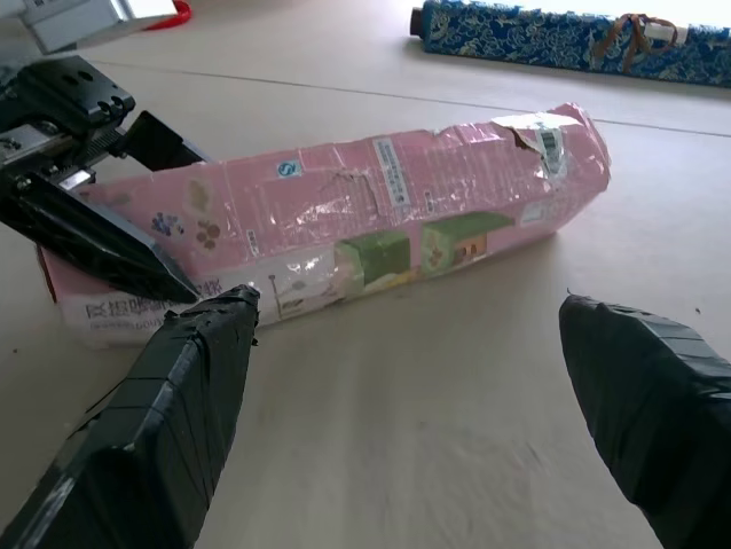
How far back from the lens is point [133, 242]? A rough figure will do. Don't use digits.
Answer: seventeen centimetres
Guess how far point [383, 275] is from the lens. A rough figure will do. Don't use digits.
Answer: twenty-two centimetres
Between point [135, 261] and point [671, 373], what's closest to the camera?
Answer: point [671, 373]
